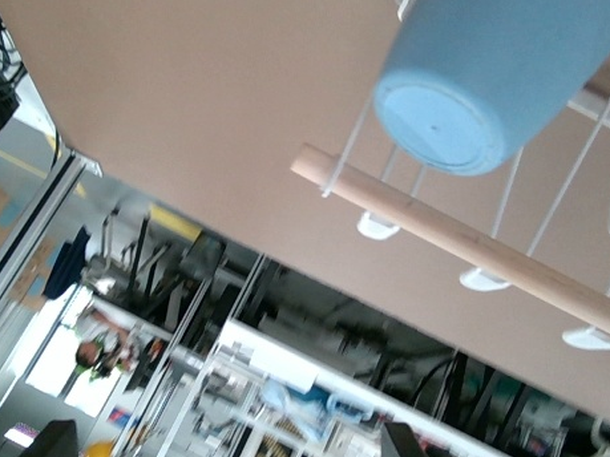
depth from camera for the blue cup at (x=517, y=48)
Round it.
16 cm
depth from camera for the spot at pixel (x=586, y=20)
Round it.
17 cm
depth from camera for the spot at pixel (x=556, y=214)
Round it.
49 cm
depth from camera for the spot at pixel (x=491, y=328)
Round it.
79 cm
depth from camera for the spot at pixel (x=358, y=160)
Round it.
54 cm
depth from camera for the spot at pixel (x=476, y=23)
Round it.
17 cm
